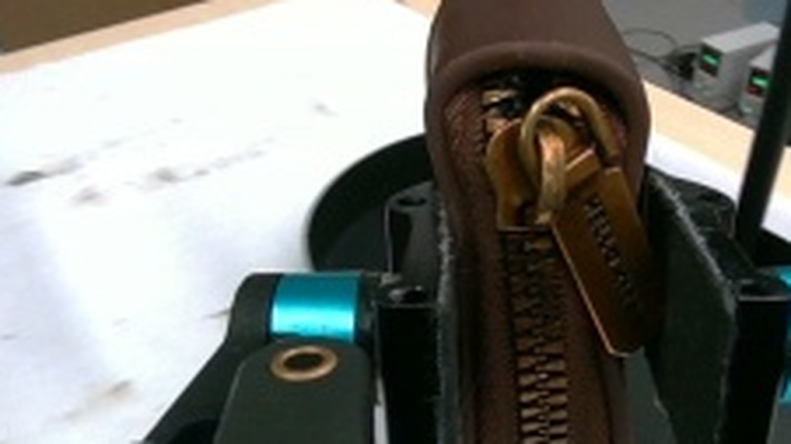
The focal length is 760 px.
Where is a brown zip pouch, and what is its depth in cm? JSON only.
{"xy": [537, 103], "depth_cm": 9.8}
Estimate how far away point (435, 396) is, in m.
0.086
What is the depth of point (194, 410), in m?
0.077
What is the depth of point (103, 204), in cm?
37.2
